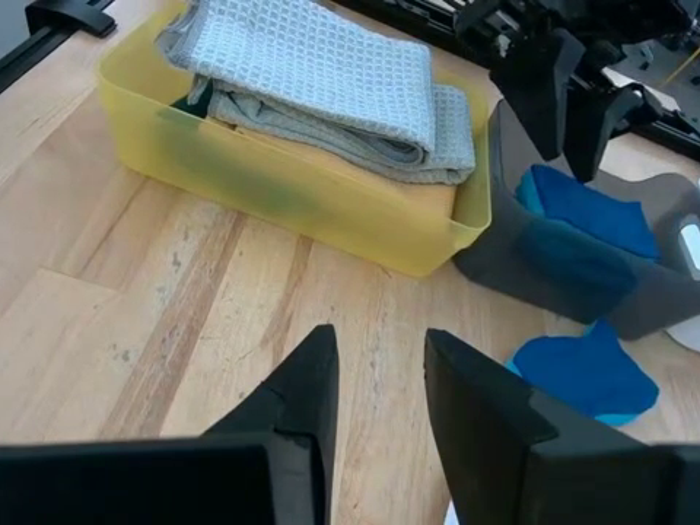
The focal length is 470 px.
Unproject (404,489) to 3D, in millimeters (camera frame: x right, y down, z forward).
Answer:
(29, 120, 248)

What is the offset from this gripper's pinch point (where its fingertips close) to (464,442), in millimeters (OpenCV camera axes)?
(11, 12, -29)

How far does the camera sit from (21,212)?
267 millimetres

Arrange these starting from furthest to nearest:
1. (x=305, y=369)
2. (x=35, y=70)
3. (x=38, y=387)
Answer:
(x=35, y=70) → (x=38, y=387) → (x=305, y=369)

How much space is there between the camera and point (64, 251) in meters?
0.262

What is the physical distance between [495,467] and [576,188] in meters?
0.372

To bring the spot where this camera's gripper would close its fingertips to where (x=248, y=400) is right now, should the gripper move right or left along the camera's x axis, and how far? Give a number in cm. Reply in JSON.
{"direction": "left", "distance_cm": 2.3}

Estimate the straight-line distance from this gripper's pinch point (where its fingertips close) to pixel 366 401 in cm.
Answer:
17.3

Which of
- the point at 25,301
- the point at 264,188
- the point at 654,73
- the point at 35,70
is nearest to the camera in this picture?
the point at 25,301

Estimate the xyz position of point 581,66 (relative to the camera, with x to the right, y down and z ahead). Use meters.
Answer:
(0.169, -0.143, 0.345)

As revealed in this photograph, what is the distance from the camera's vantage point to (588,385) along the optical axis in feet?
1.039

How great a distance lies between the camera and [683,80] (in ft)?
11.034

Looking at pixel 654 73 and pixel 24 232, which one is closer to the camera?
pixel 24 232

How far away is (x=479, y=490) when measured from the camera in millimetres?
75

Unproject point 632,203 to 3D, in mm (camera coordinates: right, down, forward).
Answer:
(233, -49, 391)

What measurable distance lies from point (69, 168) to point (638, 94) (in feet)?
1.333

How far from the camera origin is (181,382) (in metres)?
0.241

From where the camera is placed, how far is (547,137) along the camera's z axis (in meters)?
0.315

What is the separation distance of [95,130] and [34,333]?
15.6 centimetres

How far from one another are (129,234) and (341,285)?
0.449 ft

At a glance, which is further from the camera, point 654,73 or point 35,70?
point 654,73

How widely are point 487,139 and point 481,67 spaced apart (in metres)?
0.282

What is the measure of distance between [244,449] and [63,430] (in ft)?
0.735

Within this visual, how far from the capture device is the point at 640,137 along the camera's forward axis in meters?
0.631

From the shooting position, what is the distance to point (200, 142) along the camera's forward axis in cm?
28.0

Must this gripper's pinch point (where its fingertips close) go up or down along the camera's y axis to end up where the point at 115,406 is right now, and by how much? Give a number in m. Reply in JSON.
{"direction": "down", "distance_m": 0.050}
